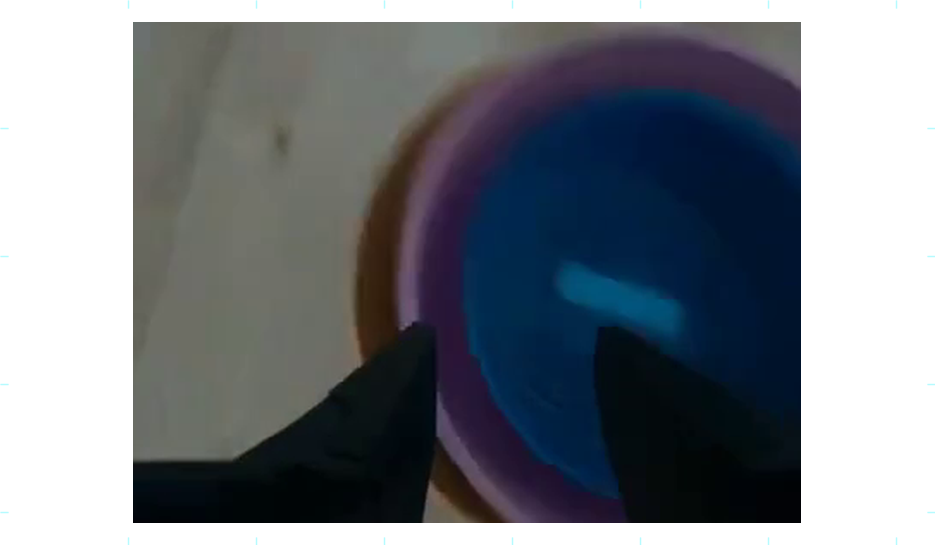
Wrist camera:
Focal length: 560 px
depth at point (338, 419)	2.7 in
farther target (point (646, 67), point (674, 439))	point (646, 67)
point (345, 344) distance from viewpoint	9.5 in
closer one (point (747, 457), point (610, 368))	point (747, 457)
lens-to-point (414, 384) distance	3.2 in
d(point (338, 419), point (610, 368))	1.8 in
